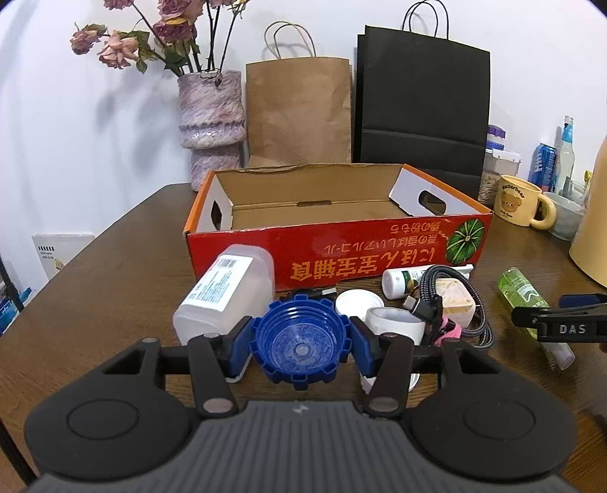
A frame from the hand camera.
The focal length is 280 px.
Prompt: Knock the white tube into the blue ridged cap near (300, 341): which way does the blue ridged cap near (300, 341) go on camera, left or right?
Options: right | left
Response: left

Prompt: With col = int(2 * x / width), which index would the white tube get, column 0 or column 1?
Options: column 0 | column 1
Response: column 1

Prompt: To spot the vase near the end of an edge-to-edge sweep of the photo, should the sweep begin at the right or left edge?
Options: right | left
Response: right

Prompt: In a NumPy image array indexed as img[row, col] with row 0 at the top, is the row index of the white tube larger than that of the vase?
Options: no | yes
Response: yes

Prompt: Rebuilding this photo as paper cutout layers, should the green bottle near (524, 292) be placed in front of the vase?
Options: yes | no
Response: yes

